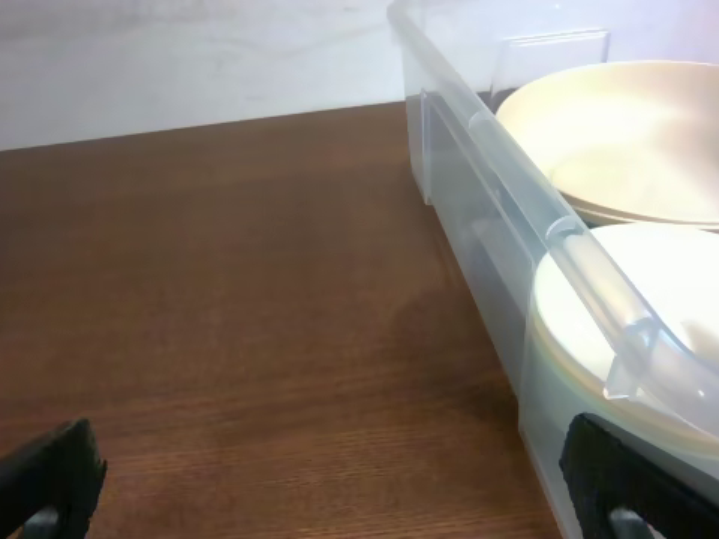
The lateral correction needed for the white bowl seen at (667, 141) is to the right.
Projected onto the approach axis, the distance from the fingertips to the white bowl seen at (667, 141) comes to 29.8 cm.
